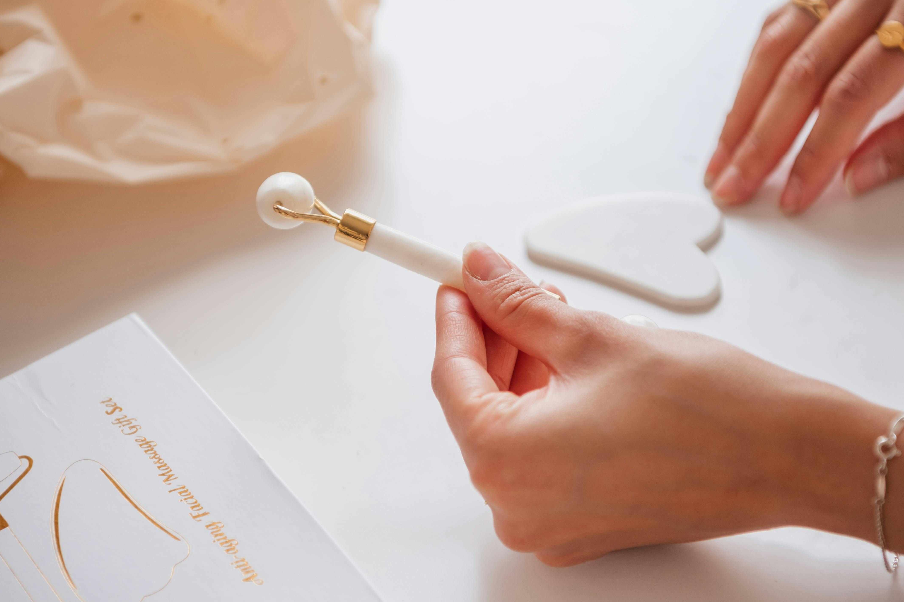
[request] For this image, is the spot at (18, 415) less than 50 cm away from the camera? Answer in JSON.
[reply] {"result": true}
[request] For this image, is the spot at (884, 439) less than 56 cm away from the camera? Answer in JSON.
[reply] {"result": true}
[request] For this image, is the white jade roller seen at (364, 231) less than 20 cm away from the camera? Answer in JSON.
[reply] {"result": false}
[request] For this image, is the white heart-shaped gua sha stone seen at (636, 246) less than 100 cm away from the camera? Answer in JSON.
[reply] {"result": true}
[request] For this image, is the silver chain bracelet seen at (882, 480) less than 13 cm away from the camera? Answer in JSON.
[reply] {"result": false}
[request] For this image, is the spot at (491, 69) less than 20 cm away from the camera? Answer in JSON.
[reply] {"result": false}
